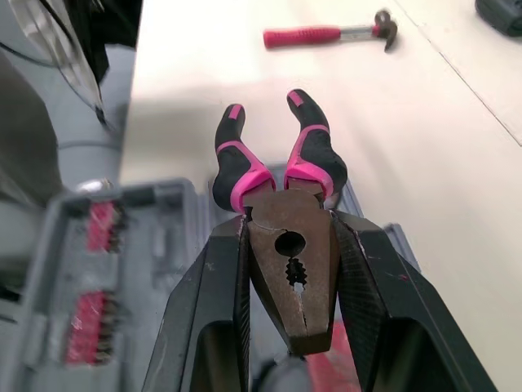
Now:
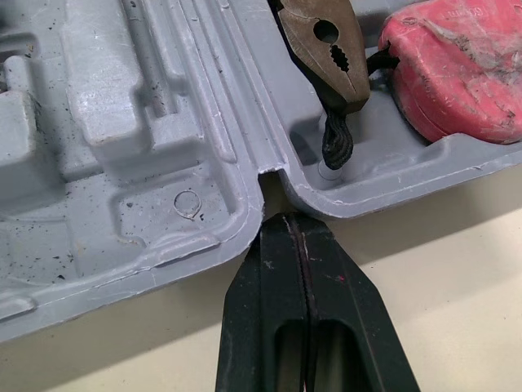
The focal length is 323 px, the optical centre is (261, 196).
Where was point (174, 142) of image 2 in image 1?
out of view
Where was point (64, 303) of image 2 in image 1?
out of view
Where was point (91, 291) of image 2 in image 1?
out of view
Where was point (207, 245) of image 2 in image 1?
out of view
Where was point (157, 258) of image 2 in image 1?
out of view
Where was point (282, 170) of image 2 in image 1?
out of view
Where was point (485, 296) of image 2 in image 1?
out of view
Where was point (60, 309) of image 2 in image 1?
out of view
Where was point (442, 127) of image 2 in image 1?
out of view
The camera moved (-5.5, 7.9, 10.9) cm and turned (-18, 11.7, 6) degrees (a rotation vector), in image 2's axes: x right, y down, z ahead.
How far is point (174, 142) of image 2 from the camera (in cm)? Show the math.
Same point in image 1: out of view, so can't triangulate
Estimated depth ≈ 9.2 cm
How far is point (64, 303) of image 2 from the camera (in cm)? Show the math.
Same point in image 1: out of view, so can't triangulate
Estimated depth ≈ 6.9 cm
